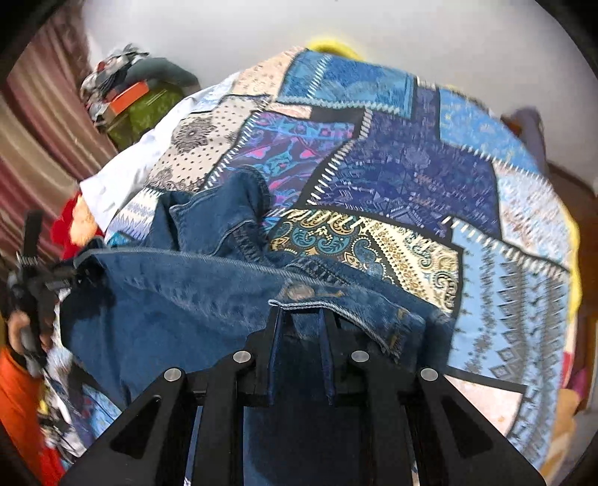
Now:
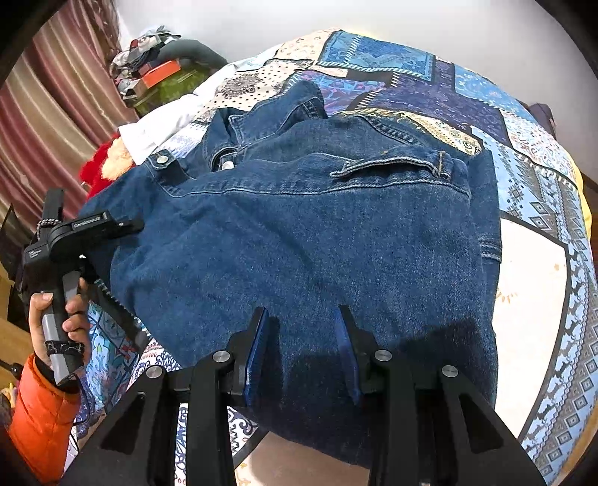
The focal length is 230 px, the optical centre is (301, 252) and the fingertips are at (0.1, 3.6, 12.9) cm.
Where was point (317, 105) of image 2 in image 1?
[250, 235]
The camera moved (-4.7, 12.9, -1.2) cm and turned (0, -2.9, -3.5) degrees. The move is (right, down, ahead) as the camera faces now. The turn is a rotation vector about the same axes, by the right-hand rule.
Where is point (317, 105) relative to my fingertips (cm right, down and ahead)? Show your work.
Same point in image 1: (250, 235)
Lens distortion: too large to triangulate
Depth by eye ≈ 19.6 cm
Right of the camera ≈ 1.6 cm
Down from the camera ≈ -14.6 cm
Offset = (right, down, depth) - fingertips = (1.6, -14.6, 19.6) - (0.1, 3.6, 12.9) = (1.5, -18.2, 6.7) cm
Between the fingers? no
